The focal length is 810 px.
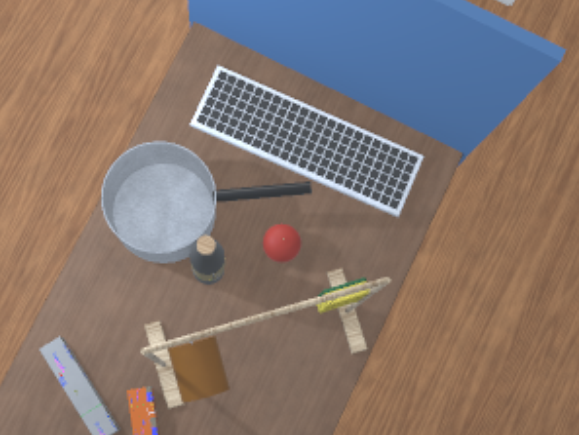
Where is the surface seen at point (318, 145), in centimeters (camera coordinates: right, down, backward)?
(5.5, -13.6, -156.2)

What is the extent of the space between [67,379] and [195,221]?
0.373 m

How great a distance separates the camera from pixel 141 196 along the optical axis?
5.001 feet

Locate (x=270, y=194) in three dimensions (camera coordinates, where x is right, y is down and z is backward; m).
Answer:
(-0.035, -0.040, -1.415)

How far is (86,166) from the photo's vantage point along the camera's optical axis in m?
2.260

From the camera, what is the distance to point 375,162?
1563 millimetres

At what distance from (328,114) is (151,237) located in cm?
41.4

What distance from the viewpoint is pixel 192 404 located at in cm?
144.7

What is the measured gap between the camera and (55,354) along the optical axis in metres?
1.413

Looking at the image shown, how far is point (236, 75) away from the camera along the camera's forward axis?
1583 millimetres

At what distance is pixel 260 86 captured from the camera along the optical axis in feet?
5.190

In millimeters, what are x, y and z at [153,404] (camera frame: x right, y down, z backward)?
(-244, 332, -1403)

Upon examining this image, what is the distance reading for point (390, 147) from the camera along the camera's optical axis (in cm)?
157.6

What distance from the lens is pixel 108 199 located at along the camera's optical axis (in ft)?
4.782
